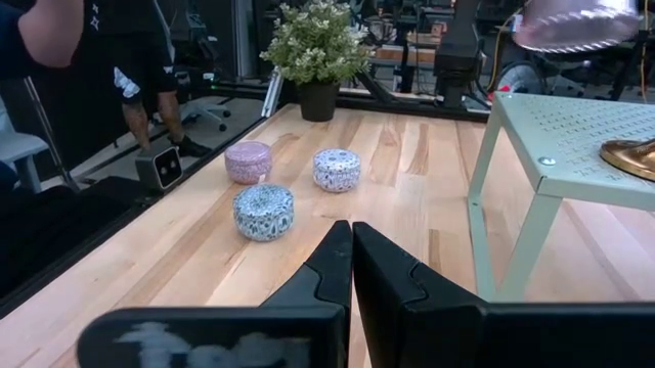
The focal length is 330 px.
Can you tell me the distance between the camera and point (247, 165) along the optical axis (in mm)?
428

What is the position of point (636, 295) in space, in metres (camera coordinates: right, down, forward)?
(0.275, 0.098, 0.294)

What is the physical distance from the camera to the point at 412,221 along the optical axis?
0.387 m

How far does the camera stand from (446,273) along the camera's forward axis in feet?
1.032

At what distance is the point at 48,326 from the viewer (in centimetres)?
25.2

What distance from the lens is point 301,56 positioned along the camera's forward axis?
57.0cm

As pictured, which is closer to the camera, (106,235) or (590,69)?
(106,235)

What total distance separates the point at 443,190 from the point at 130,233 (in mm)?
381

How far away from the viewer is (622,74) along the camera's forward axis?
347.8cm

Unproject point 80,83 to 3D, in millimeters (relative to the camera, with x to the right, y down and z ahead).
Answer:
(-1740, -722, 2339)

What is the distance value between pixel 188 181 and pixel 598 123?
0.454 meters

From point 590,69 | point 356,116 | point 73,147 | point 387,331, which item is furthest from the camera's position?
point 590,69

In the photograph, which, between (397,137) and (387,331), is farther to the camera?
(397,137)

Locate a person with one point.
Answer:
[61, 61]

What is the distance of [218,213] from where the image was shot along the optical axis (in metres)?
0.390

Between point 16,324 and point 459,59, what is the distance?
0.733 metres

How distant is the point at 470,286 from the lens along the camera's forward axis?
11.90 inches

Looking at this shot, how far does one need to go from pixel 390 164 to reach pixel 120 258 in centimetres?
37.2
